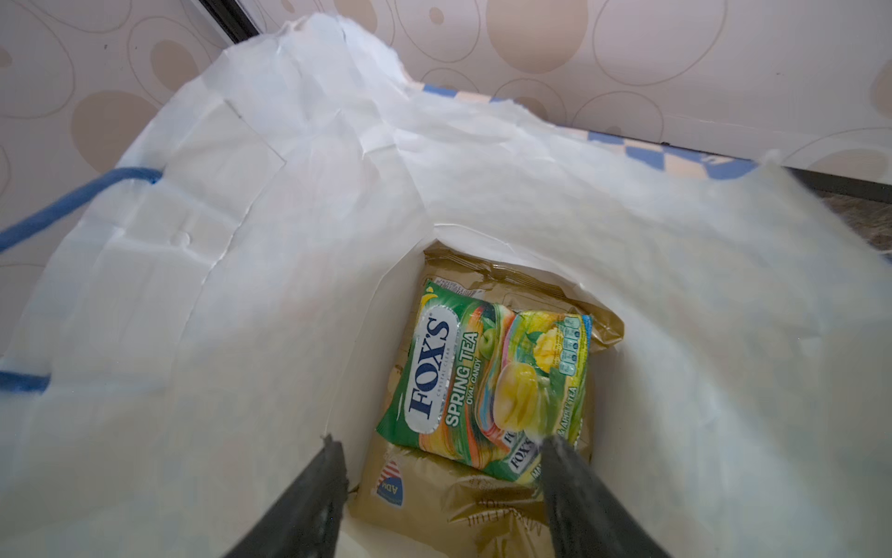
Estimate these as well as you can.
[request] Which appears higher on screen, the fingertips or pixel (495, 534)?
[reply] In the photo, the fingertips appear higher than pixel (495, 534).
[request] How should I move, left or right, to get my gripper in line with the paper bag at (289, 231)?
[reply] For the paper bag at (289, 231), it's left.
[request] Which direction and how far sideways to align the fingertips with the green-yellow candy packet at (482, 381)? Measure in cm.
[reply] Close to 3.1 cm right.
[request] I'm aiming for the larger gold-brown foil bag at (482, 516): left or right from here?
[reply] I'd say right.
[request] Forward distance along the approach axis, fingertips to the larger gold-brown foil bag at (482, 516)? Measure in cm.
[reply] Approximately 7.6 cm.
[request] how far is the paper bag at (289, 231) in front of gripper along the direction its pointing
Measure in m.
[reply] About 0.113 m along the axis.
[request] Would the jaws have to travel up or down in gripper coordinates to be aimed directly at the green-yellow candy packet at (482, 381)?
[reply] Go down.
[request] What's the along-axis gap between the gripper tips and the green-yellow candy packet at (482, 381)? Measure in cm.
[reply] 12.0 cm forward.
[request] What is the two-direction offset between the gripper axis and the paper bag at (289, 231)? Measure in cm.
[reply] The gripper should go 8.9 cm left and 2.7 cm up.
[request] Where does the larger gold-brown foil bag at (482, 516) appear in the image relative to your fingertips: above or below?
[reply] In the image, the larger gold-brown foil bag at (482, 516) is below the fingertips.
